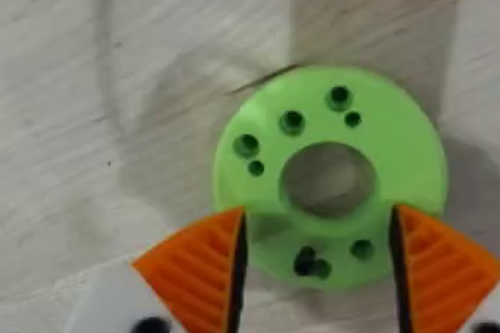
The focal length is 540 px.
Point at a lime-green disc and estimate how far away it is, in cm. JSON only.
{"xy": [323, 103], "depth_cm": 18.9}
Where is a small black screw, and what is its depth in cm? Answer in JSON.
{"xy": [154, 329], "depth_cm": 12.5}
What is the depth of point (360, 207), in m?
0.22
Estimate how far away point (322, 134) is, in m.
0.19
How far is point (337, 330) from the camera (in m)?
0.25
